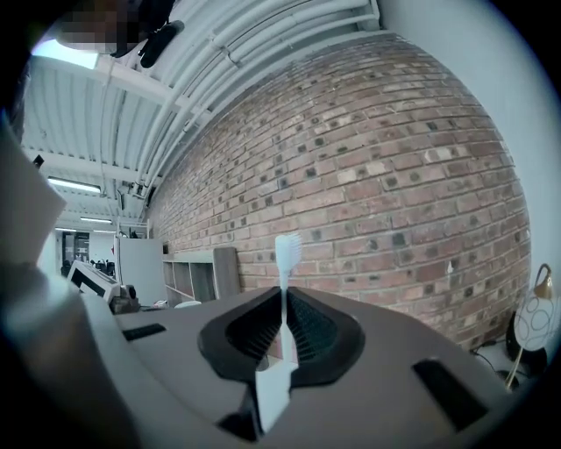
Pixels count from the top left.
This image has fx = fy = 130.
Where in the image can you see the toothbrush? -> (286,249)
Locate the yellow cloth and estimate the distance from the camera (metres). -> I can't tell, because I don't see any yellow cloth.
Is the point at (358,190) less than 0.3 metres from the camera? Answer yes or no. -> No.
